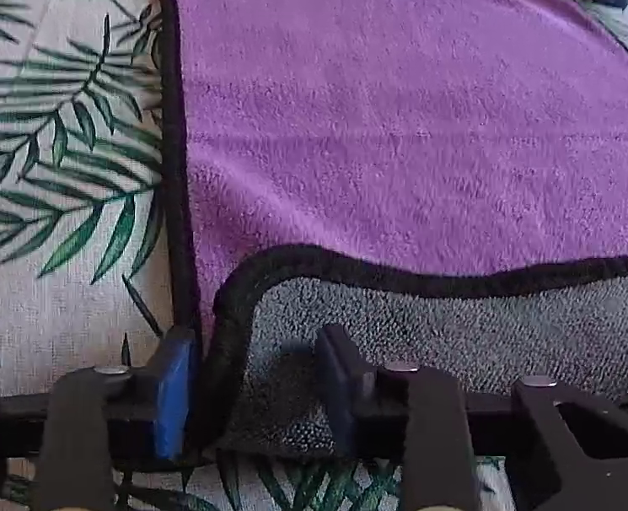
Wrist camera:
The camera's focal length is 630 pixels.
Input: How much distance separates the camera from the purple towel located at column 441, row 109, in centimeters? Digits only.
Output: 26.2
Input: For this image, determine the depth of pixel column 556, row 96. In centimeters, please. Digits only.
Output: 28.5
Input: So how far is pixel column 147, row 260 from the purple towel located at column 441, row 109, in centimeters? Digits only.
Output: 14.3
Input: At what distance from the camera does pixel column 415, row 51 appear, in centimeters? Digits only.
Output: 29.5
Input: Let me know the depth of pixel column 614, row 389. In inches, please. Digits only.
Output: 6.8
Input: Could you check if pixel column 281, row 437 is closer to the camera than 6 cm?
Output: no
